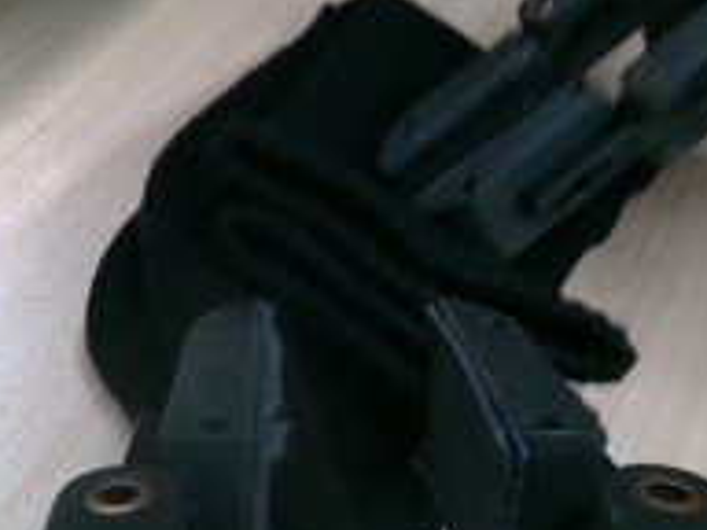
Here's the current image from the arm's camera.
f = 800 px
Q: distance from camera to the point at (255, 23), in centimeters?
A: ~19.9 cm
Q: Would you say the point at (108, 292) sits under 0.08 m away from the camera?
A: No
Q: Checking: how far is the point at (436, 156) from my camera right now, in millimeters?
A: ~163 mm
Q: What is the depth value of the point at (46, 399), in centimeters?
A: ~13.0 cm
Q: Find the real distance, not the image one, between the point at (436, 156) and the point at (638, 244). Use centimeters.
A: ~9.1 cm
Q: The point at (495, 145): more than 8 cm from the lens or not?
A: Yes
